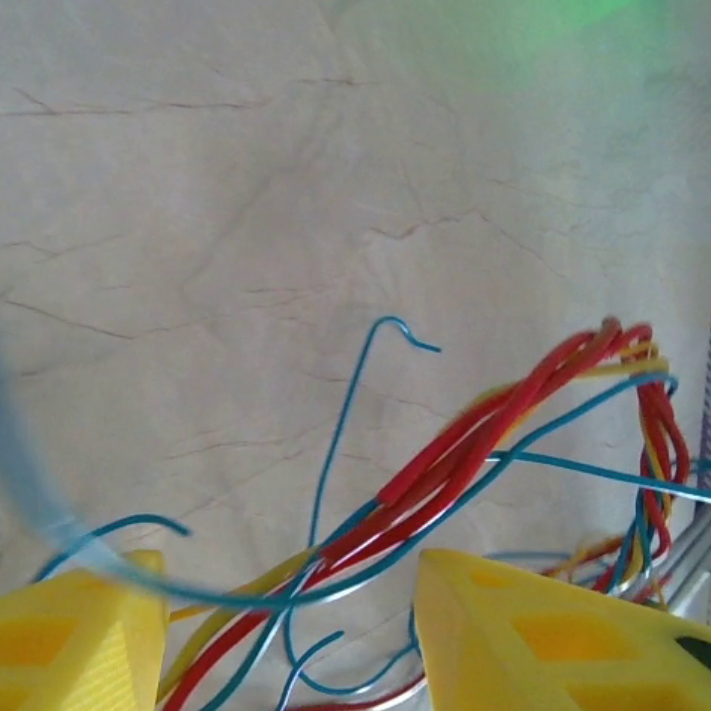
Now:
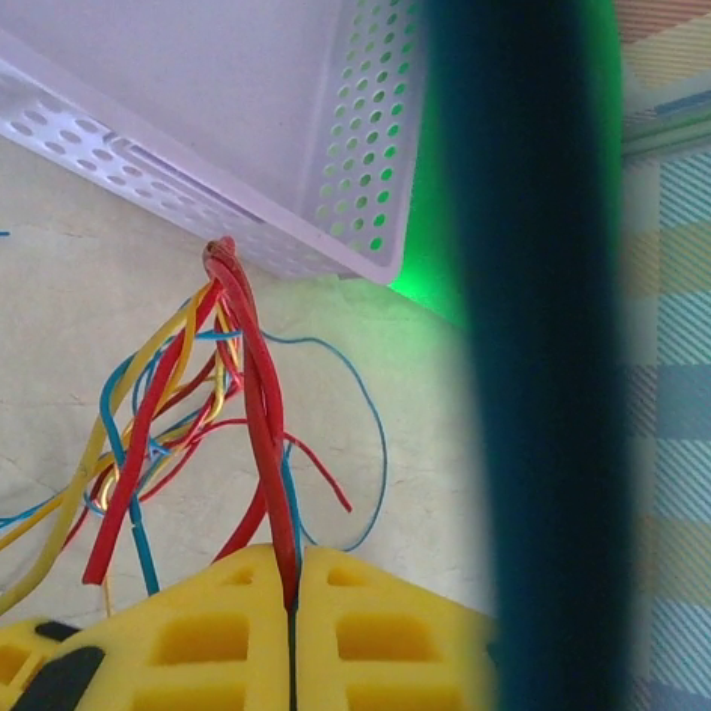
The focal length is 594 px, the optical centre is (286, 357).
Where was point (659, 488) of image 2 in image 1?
out of view
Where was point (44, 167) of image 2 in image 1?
out of view
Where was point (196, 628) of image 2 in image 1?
on the gripper
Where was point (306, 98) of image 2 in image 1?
out of view
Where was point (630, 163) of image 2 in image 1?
out of view
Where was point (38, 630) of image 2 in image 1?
moved
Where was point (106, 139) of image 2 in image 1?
out of view
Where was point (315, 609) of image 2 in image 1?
on the gripper
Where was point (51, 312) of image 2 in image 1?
out of view
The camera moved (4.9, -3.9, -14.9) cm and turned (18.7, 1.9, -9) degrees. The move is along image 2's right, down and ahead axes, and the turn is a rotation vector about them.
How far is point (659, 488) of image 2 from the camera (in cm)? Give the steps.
Match in image 1: out of view, so can't triangulate
Estimated depth ~ 67.0 cm
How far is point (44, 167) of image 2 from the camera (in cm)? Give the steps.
Match in image 1: out of view, so can't triangulate
Estimated depth ~ 27.2 cm
